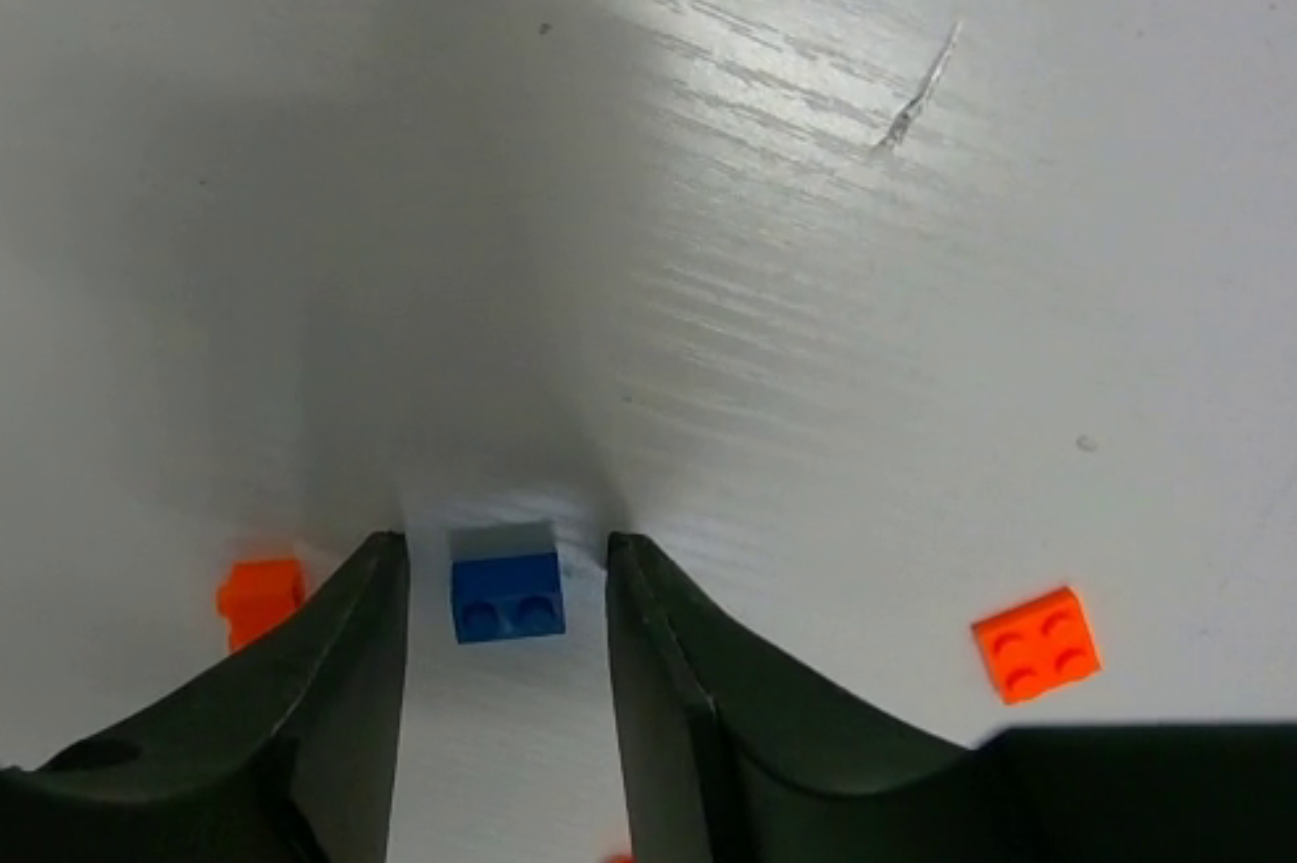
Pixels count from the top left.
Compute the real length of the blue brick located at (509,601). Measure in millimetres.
16 mm, roughly.
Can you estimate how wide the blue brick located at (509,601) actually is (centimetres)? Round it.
1 cm
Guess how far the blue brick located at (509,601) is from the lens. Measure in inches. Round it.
Close to 6 in.
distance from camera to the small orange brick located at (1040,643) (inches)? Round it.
6 in.
